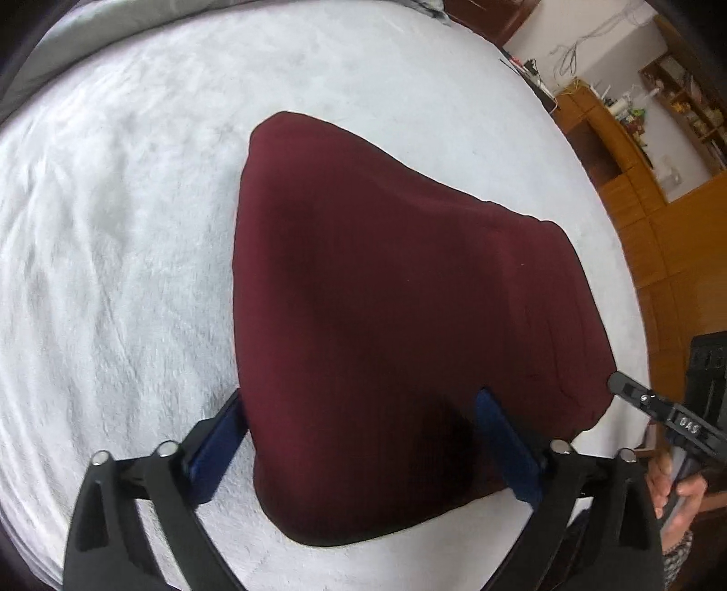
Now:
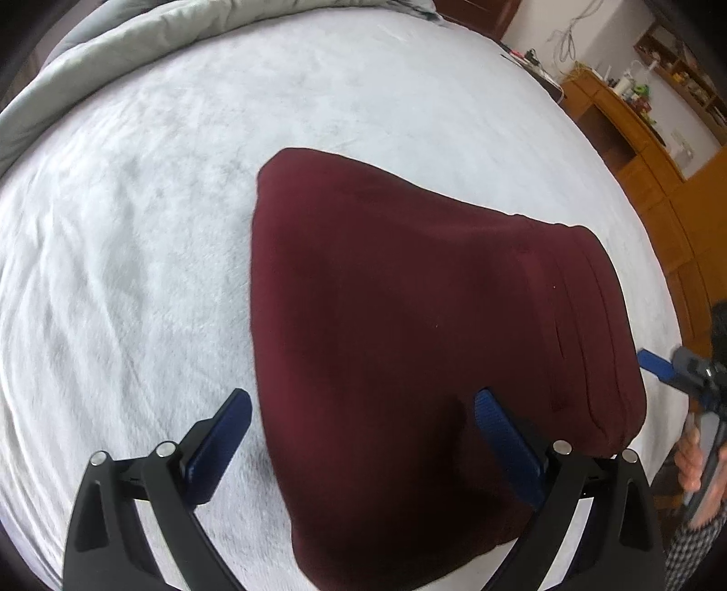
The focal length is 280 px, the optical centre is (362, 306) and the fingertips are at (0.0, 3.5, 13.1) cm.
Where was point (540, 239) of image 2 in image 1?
[513, 226]
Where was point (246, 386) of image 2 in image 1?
[218, 327]
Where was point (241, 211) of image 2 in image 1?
[229, 168]
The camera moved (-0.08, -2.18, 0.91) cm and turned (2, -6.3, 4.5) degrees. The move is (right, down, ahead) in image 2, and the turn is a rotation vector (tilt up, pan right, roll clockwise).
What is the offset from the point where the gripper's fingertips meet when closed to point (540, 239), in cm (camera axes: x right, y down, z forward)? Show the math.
In image 1: (513, 226)
Lens distortion: too large to triangulate
Depth by eye ~ 18.1 cm
Right of the camera ~ 13.9 cm
Down from the camera ~ -5.3 cm
From the fingertips = (right, down, depth) - fingertips = (13.9, -5.3, 18.1) - (0.0, 3.5, 13.1) = (13.9, -8.8, 5.0) cm
Between the fingers? no
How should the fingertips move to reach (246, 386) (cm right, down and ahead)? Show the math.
In image 1: (218, 327)
Lens distortion: too large to triangulate
Depth by eye ~ 14.4 cm
Right of the camera ~ -6.6 cm
Down from the camera ~ 4.5 cm
From the fingertips = (right, down, depth) - fingertips = (-6.6, 4.5, 14.4) - (0.0, 3.5, 13.1) = (-6.6, 1.0, 1.3) cm
Between the fingers? no
